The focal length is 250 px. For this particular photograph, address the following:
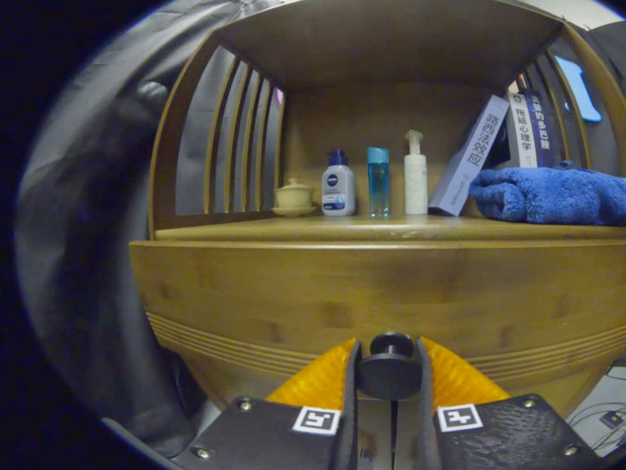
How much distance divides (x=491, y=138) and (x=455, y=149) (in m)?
0.132

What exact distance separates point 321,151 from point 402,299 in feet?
1.579

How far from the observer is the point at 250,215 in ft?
1.488

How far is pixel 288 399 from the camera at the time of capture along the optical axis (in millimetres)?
82

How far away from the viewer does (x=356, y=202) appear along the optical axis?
52.5cm

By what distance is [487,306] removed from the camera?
13.0 cm

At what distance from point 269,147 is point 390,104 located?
0.963ft

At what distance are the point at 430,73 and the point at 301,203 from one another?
1.415 feet

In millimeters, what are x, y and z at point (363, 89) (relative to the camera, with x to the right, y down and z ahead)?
(87, -399, 503)

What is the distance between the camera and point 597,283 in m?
0.097

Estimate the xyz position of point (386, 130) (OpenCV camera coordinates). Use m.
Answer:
(0.144, -0.266, 0.496)

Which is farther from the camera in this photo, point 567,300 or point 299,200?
point 299,200

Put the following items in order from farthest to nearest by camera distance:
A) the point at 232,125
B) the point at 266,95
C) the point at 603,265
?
1. the point at 266,95
2. the point at 232,125
3. the point at 603,265

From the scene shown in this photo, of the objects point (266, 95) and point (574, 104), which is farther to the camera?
point (266, 95)

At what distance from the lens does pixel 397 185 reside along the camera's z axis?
0.496 meters

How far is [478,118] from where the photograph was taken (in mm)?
315

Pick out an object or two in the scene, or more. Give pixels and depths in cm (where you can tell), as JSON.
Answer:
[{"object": "folded blue towel", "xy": [560, 196], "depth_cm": 12.6}, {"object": "small lidded cup", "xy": [293, 196], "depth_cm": 46.7}, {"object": "white pump bottle", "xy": [415, 175], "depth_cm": 42.3}, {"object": "wooden countertop", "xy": [384, 228]}, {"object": "white-and-blue bottle", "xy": [338, 184], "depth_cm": 44.4}, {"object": "clear blue bottle", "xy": [377, 182]}]

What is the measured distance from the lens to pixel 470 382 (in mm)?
73
